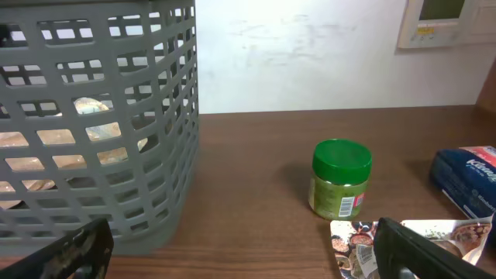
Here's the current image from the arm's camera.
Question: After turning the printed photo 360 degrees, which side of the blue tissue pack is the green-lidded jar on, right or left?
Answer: Left.

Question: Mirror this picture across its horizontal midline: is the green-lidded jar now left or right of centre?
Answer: Right.

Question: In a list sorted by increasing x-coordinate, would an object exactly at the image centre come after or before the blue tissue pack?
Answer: Before.

